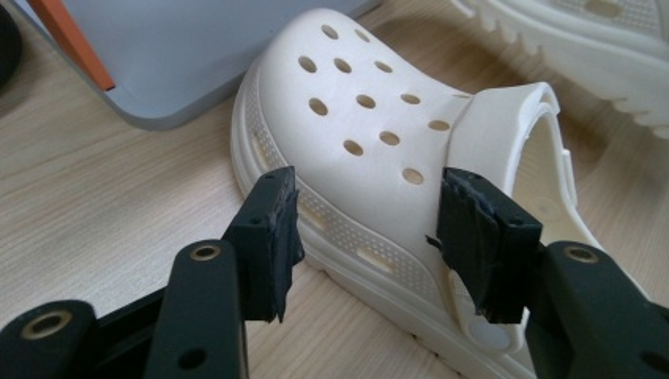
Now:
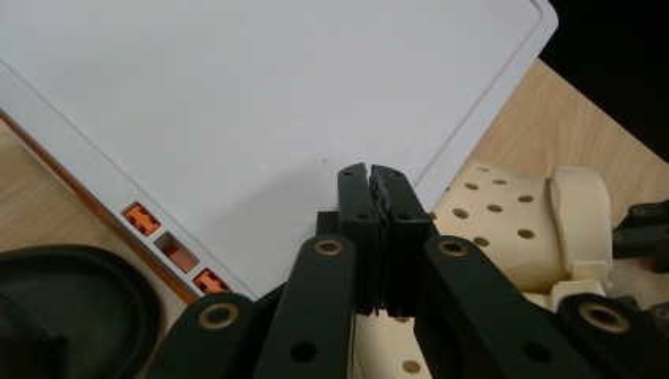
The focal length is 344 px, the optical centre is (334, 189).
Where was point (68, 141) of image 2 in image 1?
out of view
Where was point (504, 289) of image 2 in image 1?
on the gripper
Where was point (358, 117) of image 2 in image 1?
out of view
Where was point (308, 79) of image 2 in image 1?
out of view
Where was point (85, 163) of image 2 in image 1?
out of view
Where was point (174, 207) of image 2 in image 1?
out of view
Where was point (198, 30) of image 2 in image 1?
out of view
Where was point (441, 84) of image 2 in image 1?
out of view
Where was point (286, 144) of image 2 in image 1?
out of view
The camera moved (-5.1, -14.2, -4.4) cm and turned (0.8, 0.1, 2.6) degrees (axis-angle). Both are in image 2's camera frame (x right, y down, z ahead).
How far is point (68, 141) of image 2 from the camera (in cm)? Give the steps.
In image 1: out of view, so can't triangulate
Depth ≈ 9.5 cm
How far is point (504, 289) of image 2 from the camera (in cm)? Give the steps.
In image 1: it moves with the camera, so can't triangulate
Depth ≈ 5.9 cm
